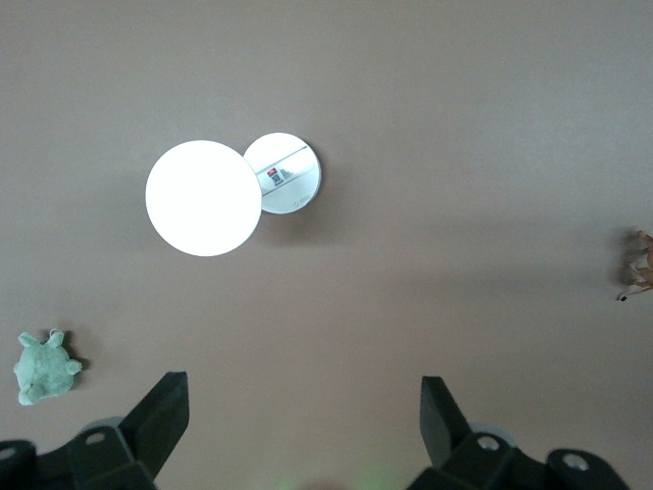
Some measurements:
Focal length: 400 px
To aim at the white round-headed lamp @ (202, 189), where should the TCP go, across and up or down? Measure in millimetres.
119 mm to the left, 102 mm up

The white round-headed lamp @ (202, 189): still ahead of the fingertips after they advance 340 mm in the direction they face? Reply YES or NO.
NO

